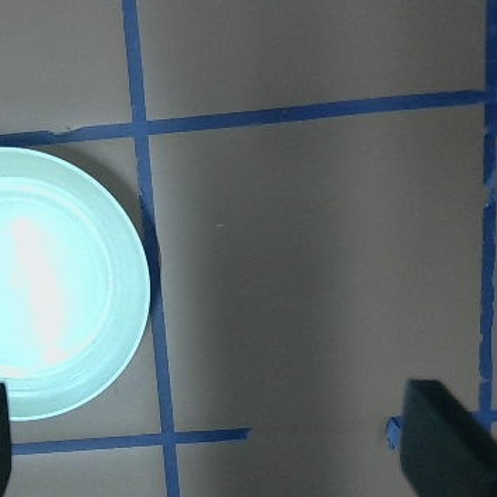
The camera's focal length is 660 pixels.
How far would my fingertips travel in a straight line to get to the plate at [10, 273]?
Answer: 33.3 cm
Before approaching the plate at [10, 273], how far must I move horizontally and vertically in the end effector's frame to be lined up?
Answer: 12.3 cm to the left, then 4.8 cm down
